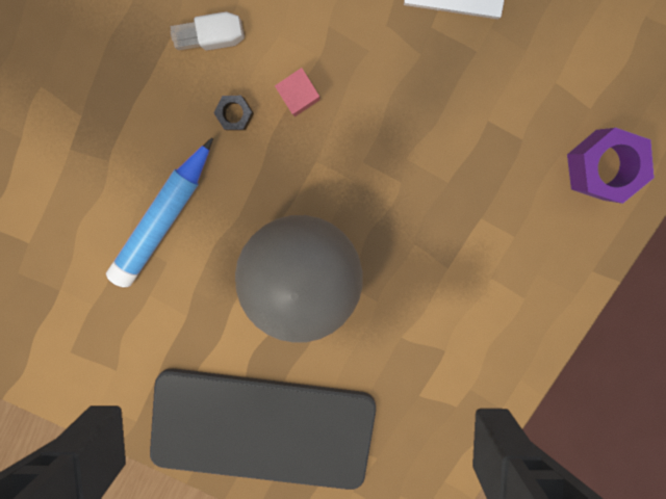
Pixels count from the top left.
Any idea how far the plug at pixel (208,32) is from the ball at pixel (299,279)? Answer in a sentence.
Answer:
Between the plug at pixel (208,32) and the ball at pixel (299,279), the distance is 150 millimeters.
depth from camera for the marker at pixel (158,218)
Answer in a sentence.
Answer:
Judging by eye, the marker at pixel (158,218) is 284 millimeters from the camera.
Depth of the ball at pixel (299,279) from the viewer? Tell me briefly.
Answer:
The ball at pixel (299,279) sits 235 millimeters from the camera.
